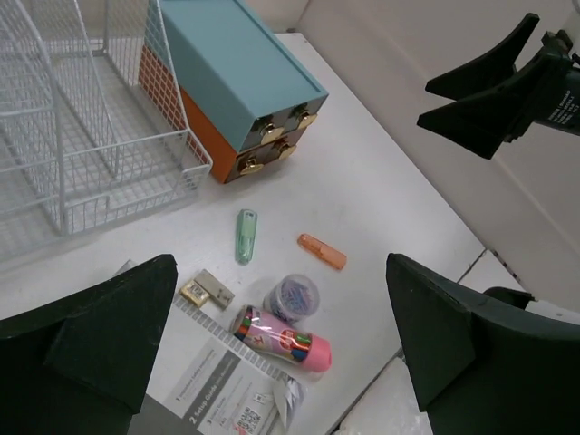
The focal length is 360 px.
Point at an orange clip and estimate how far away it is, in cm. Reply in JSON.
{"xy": [333, 257], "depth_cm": 56.2}
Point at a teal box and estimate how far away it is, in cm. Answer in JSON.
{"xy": [252, 90], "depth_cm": 46.9}
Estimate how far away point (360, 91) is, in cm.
87.0
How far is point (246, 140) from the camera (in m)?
0.476
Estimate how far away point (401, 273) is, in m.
0.130
